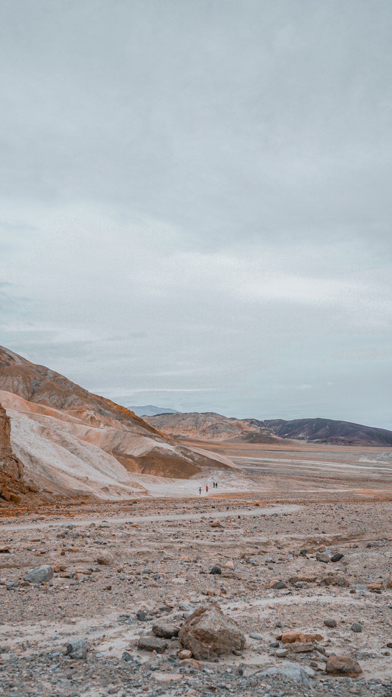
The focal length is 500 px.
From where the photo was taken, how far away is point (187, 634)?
624cm

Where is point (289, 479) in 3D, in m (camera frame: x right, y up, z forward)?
(11.28, -15.87, 60.19)

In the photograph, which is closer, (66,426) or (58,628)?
(58,628)

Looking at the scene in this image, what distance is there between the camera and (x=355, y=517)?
21469 millimetres

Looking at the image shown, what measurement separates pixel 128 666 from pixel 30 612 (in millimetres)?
2381

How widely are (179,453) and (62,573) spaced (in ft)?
186

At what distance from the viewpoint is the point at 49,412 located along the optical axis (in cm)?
7381

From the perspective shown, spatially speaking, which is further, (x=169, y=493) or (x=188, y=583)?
(x=169, y=493)

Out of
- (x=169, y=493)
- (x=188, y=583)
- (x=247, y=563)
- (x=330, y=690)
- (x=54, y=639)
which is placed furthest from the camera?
(x=169, y=493)

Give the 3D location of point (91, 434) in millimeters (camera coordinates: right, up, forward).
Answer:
(-14121, -11657, 67125)

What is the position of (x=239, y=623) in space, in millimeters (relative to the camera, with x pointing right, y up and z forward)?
(648, -4078, 7359)

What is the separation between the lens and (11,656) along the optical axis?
230 inches

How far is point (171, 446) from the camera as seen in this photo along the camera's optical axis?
68750 millimetres

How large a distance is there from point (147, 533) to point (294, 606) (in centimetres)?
750

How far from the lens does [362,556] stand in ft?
43.0

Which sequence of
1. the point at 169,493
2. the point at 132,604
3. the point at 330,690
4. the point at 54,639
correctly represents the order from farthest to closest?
the point at 169,493 > the point at 132,604 > the point at 54,639 > the point at 330,690

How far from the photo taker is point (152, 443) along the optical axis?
211 ft

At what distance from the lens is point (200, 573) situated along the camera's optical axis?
1052 cm

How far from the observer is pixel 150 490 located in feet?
139

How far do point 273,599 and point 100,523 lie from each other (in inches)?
376

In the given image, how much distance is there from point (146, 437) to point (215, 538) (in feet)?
177

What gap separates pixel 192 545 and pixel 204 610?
7348mm
